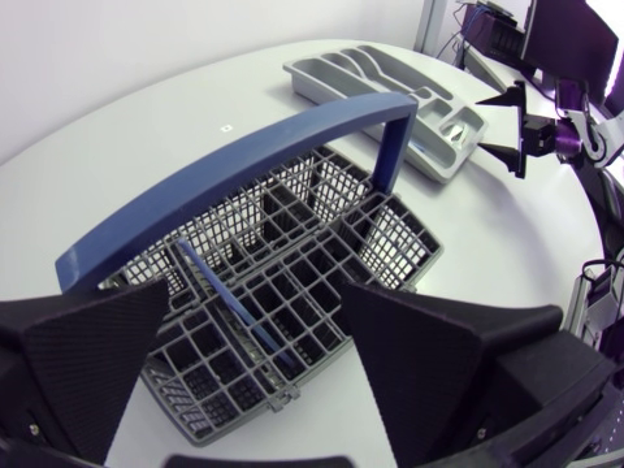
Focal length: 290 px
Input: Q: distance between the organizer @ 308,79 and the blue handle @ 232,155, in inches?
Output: 17.2 in
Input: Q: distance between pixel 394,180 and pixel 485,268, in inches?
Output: 9.2 in
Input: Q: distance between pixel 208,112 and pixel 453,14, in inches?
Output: 55.8 in
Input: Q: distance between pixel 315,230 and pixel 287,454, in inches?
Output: 8.1 in
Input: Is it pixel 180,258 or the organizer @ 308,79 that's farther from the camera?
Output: the organizer @ 308,79
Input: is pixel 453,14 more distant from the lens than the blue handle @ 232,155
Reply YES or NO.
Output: YES
